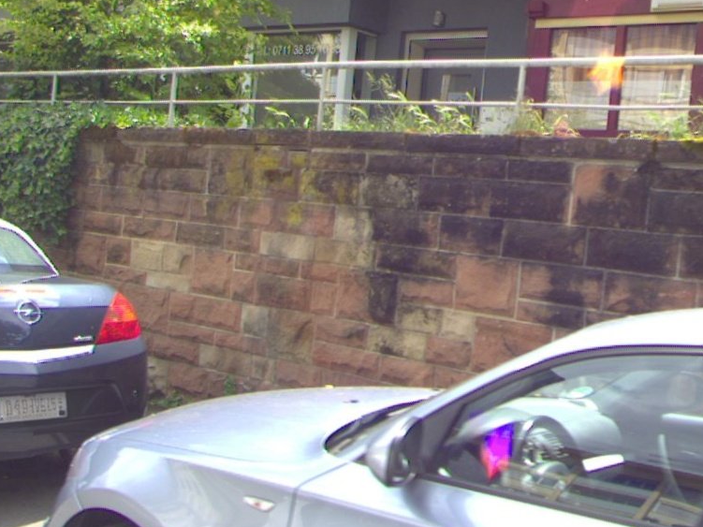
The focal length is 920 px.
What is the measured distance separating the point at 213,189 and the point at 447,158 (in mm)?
1971

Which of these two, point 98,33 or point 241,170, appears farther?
point 98,33

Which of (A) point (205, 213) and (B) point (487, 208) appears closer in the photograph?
(B) point (487, 208)

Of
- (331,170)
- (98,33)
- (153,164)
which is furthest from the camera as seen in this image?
(98,33)

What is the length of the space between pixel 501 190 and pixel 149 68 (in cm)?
412

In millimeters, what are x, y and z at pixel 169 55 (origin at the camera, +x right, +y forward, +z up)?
(-1429, 7909, 1621)

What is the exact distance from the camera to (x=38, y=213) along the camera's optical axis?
7.52m

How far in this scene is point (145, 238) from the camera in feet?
23.2

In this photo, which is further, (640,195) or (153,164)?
(153,164)

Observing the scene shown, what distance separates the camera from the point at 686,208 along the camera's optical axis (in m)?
4.22

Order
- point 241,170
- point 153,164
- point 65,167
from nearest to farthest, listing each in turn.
1. point 241,170
2. point 153,164
3. point 65,167

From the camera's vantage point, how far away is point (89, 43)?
8.02 meters

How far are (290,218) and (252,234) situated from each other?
389 mm

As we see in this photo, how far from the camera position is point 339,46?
1194cm

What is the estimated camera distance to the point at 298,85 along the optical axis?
12.5 meters

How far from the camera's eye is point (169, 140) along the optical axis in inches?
271

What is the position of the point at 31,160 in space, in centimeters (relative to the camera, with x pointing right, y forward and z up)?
(-241, 768, 76)

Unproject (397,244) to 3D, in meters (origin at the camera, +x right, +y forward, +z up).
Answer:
(0.28, 5.50, 0.11)

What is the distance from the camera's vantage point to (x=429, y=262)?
17.3 feet

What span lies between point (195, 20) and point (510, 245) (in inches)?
207

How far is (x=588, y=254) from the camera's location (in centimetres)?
461

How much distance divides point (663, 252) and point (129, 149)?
4296 millimetres

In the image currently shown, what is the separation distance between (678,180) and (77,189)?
497cm
